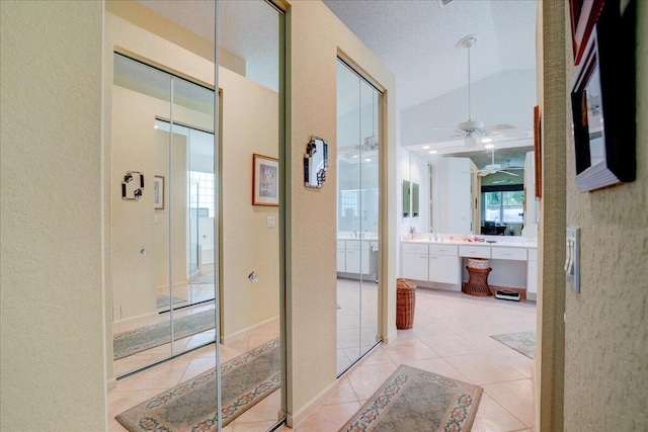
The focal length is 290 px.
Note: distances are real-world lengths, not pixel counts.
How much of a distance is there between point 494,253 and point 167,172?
462cm

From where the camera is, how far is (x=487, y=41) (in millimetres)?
3652

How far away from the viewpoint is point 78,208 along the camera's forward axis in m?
0.86

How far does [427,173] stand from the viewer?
5379mm

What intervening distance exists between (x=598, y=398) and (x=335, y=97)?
2.09m

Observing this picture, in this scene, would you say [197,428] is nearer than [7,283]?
No

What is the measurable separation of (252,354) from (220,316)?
452mm

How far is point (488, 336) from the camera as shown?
3221 millimetres

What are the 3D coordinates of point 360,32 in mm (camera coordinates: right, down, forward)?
(405, -2009, 3230)

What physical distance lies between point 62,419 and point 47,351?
0.66 ft

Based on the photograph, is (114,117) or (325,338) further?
(325,338)

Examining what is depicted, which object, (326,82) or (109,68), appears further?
(326,82)

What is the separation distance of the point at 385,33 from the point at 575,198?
318 centimetres

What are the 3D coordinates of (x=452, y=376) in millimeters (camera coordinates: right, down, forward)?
(1047, 1316, 2408)

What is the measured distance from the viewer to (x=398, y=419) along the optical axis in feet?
6.21

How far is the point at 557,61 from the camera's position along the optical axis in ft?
3.44

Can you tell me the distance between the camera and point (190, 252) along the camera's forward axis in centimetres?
168

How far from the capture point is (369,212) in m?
3.03

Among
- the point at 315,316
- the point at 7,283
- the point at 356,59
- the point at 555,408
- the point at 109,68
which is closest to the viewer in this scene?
the point at 7,283

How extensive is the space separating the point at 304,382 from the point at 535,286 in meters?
3.84

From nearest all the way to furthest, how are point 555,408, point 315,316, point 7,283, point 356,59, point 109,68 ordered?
point 7,283, point 555,408, point 109,68, point 315,316, point 356,59

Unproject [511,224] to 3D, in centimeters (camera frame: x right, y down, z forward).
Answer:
(294, 13, 461)

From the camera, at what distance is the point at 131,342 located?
4.50ft
